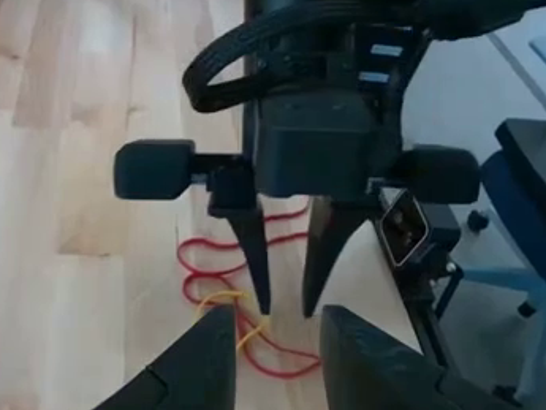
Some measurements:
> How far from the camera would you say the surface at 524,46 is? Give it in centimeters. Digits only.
279
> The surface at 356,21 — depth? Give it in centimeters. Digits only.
24
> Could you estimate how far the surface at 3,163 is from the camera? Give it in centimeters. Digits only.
35
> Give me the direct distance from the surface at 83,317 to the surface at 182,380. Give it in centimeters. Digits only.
25
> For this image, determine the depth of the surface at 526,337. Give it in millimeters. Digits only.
1459
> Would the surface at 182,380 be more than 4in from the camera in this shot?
nope
